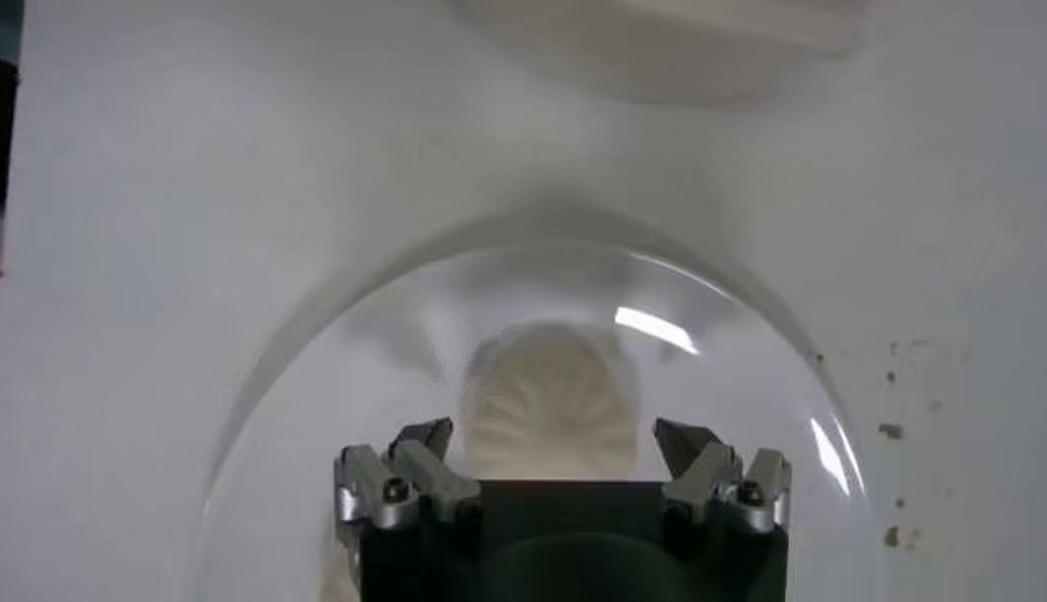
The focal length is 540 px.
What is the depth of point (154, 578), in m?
0.24
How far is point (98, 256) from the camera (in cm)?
24.9
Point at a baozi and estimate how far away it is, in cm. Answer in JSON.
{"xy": [548, 403], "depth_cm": 25.8}
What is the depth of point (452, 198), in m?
0.27
